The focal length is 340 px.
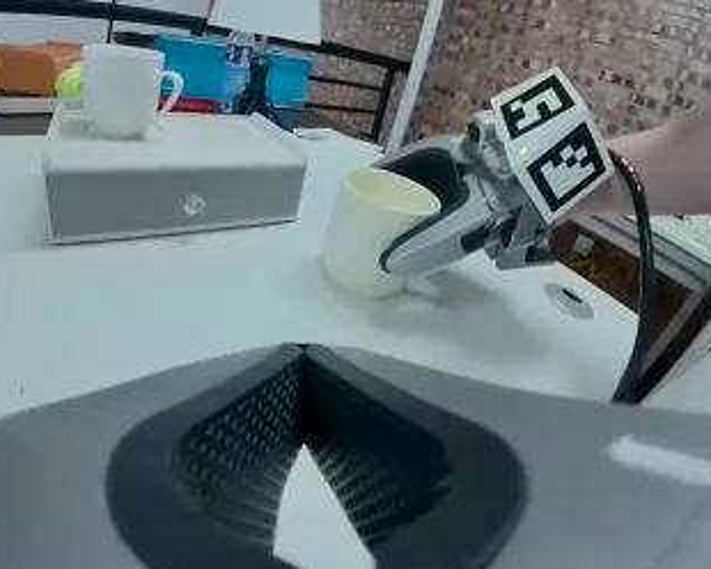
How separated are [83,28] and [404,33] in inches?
142.61

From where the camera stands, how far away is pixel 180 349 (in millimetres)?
210

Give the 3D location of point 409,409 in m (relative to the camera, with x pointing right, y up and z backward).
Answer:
(0.012, -0.027, -0.078)

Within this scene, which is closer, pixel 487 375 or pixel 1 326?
pixel 1 326

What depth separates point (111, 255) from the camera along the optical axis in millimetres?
242

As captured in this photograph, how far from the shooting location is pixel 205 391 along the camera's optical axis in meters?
0.077

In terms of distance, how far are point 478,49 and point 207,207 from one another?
2242 millimetres

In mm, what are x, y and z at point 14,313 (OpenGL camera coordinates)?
(-217, -36, -170)

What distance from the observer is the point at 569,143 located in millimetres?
202

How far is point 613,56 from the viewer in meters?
1.333

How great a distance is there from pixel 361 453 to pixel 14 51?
76.7 centimetres

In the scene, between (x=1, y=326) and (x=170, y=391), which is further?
(x=1, y=326)

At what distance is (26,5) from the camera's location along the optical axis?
69.7cm

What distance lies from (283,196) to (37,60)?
0.556 metres

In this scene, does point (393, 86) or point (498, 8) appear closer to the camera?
point (498, 8)

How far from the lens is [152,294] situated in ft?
0.763

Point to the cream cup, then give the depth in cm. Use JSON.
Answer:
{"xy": [377, 228], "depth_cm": 26.1}

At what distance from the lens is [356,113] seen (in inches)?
100.79
